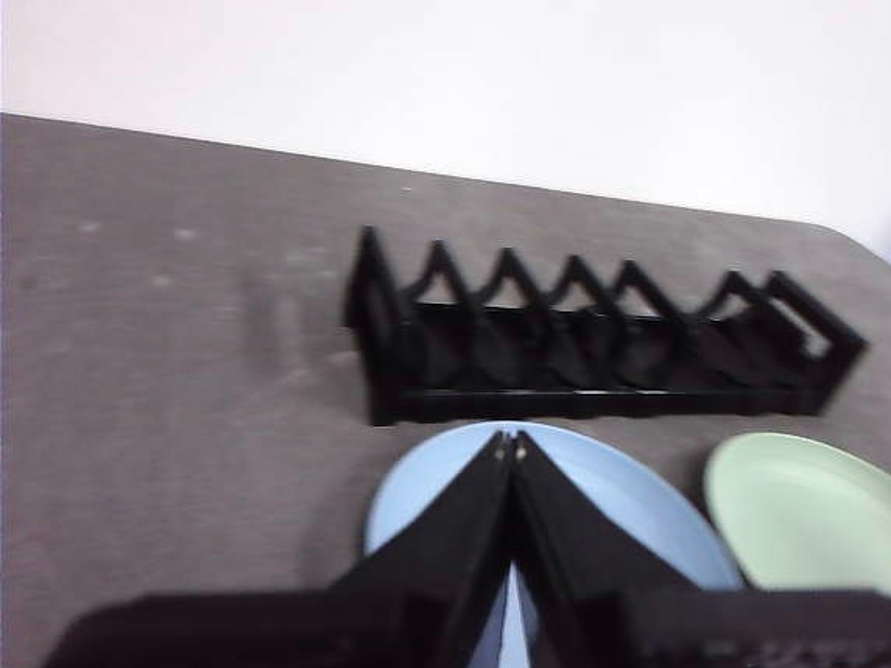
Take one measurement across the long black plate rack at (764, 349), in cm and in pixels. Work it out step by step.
Real size ~ 40.7 cm
Edge pixels: (347, 323), (844, 376)
Size in the image = sqrt((844 - 347)**2 + (376 - 323)**2) = 500 px
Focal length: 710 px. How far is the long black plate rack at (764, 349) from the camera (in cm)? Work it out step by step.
Distance from the camera = focal length * real size / size in the image = 710 * 40.7 / 500 = 57.8 cm
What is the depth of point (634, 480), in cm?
43.2
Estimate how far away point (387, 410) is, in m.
0.434
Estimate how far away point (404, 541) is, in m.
0.089
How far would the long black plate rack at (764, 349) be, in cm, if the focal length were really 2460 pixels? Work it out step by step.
Distance from the camera = focal length * real size / size in the image = 2460 * 40.7 / 500 = 200.2 cm
